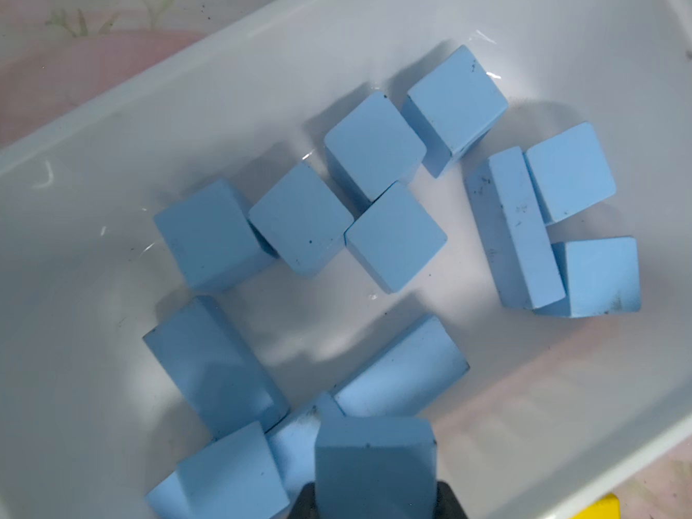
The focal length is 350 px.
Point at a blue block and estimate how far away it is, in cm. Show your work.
Pixel: (454, 106)
Edge pixels: (422, 78), (475, 142)
Span in pixels = sqrt((475 - 422)^2 + (142 - 78)^2) = 83 px
Actual span: about 3.2 cm
Depth = focal length * actual span / span in pixels = 350 * 3.2 / 83 = 13.5 cm
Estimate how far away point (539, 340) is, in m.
0.17
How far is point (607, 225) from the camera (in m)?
0.16
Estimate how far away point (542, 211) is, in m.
0.14
